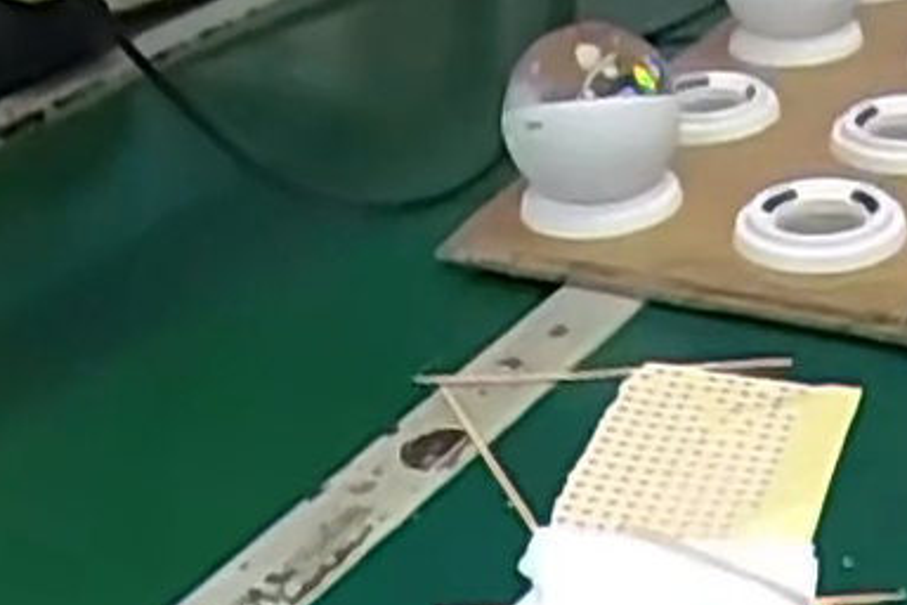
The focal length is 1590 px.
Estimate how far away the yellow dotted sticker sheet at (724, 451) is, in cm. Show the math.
Edge pixels: (551, 521), (861, 390)
Actual size ~ 12.1 cm
Apparent size = sqrt((861 - 551)**2 + (521 - 390)**2) = 337 px
Distance = focal length * actual size / apparent size = 1590 * 12.1 / 337 = 57.1 cm
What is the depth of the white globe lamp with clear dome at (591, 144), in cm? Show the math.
Edge pixels: (590, 20), (590, 240)
Actual size ~ 10.0 cm
Apparent size = 240 - 20 = 220 px
Distance = focal length * actual size / apparent size = 1590 * 10.0 / 220 = 72.3 cm
